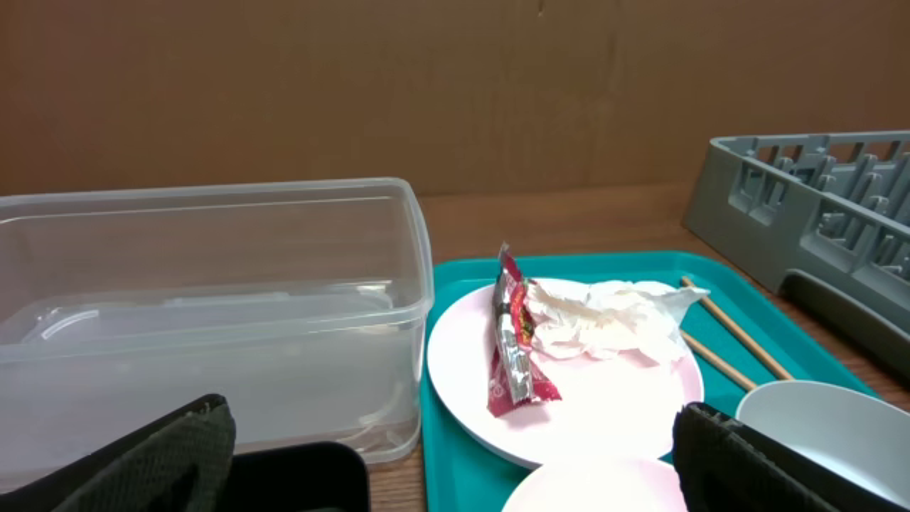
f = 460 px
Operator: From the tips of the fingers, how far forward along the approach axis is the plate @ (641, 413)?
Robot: Around 157 mm
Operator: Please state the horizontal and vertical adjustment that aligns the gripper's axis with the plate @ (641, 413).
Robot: 123 mm right / 154 mm down
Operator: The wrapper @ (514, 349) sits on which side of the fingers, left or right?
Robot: Right
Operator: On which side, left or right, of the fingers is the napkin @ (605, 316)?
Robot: Right
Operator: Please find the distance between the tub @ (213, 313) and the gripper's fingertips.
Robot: Around 354 mm
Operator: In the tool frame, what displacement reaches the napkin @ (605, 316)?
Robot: 111 mm right / 119 mm down / 219 mm forward
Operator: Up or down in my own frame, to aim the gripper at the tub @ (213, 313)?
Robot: Down
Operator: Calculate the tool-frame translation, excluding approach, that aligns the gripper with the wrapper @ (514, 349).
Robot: 38 mm right / 116 mm down
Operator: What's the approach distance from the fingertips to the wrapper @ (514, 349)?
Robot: Around 177 mm
